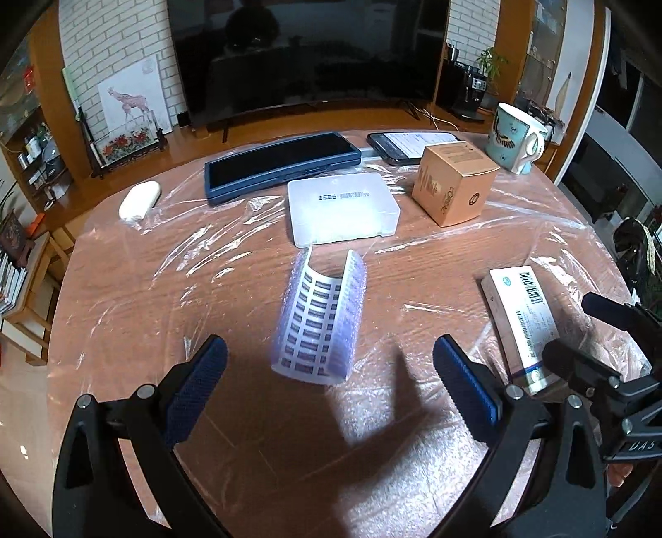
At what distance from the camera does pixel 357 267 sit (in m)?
0.141

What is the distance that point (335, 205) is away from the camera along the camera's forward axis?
18.2 centimetres

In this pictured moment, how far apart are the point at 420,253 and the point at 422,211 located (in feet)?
0.167

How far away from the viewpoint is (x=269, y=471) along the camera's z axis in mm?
103

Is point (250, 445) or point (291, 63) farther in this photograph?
point (291, 63)

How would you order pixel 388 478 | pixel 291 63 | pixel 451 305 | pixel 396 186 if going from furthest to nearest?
pixel 291 63 > pixel 396 186 > pixel 451 305 > pixel 388 478

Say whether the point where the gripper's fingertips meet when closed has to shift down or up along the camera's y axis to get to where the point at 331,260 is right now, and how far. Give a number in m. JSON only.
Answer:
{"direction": "up", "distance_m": 0.042}

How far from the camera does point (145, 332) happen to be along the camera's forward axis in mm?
146

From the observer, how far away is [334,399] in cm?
12.9

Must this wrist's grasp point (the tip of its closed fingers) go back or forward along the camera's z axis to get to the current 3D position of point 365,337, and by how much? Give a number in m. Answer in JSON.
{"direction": "forward", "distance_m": 0.020}

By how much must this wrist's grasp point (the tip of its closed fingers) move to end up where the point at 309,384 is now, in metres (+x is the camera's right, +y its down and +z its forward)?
(-0.011, 0.030, 0.003)

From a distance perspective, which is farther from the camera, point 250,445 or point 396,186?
point 396,186

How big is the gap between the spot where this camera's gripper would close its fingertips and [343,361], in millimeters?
20

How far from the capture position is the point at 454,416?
119 millimetres

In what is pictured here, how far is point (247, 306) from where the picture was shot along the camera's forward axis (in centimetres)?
16.1

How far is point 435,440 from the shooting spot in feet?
0.368

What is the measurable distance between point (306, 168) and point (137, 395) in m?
0.221

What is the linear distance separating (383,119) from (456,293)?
1.152 m

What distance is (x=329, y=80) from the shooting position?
36.04 inches

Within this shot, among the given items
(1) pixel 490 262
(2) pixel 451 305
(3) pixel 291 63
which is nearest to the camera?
(2) pixel 451 305

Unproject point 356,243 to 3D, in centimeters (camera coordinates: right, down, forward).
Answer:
(2.2, -2.0, 19.2)

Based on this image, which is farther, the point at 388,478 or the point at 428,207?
the point at 428,207

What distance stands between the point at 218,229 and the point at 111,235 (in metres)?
0.145

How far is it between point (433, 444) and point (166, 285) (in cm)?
21.3

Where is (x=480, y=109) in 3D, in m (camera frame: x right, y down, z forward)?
(1.082, -1.141, 1.290)

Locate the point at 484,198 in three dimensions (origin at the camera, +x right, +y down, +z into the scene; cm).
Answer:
(14.3, -6.5, 19.4)

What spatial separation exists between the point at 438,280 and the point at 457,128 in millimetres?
1353
